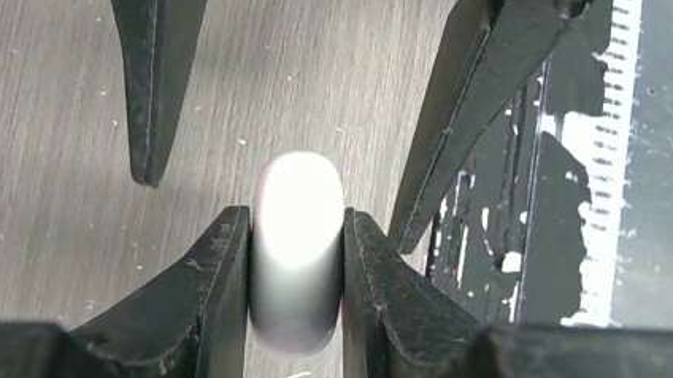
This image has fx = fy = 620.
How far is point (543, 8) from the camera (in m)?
0.123
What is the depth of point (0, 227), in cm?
34.7
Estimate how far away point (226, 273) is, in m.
0.101
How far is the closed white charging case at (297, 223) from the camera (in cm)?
13.5
